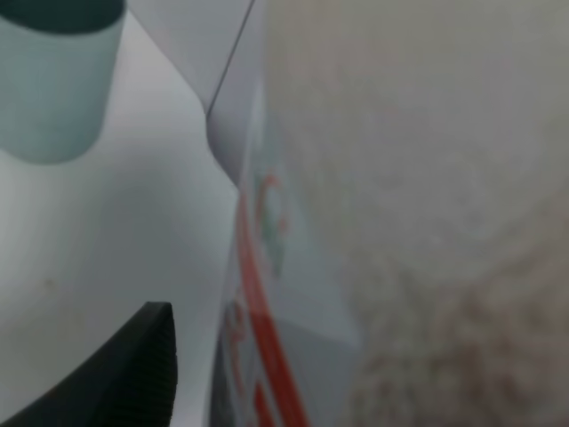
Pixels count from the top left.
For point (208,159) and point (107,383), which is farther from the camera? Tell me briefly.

Point (208,159) is more distant.

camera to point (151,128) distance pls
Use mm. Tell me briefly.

Point (151,128) sits about 372 millimetres away.

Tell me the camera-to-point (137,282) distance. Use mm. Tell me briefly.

That's 299 millimetres.

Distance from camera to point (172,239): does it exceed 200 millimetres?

Yes

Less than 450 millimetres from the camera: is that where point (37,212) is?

Yes

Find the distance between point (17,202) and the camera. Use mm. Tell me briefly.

293 millimetres from the camera.

